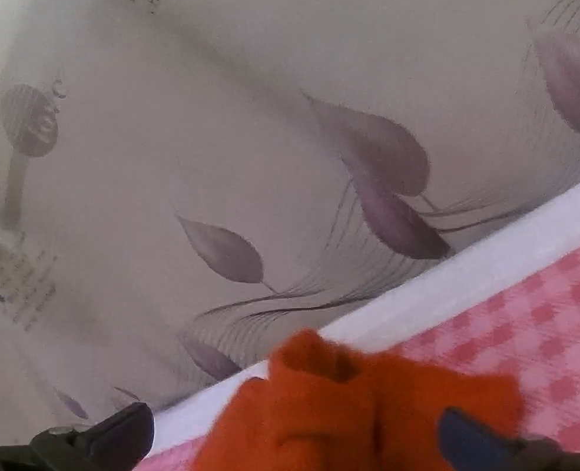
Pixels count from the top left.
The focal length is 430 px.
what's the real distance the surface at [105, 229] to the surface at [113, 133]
10.4 centimeters.
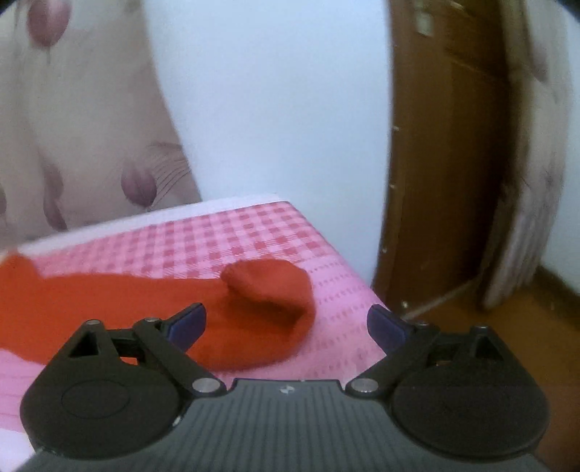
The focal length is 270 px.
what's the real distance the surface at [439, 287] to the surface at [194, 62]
98.6 centimeters.
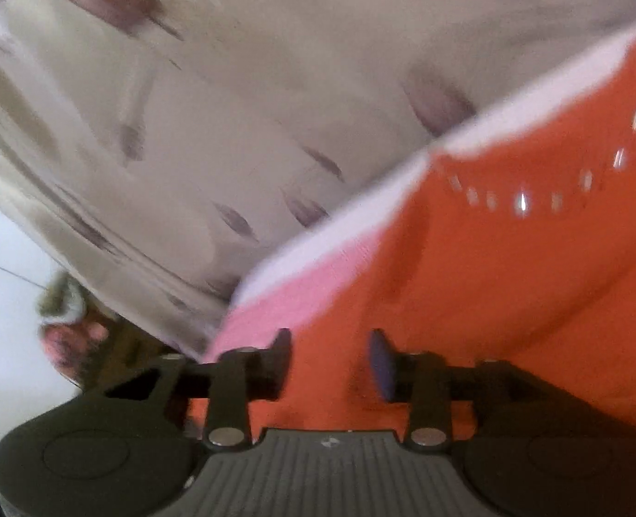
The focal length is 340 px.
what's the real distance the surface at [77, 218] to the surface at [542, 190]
76.1 centimeters.
